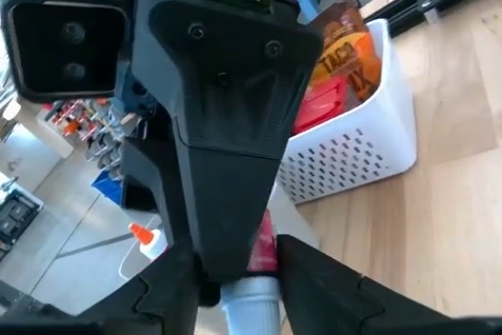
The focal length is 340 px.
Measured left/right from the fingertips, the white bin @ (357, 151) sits twelve centimetres to the right.
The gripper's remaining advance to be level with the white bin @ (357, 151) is nineteen centimetres.
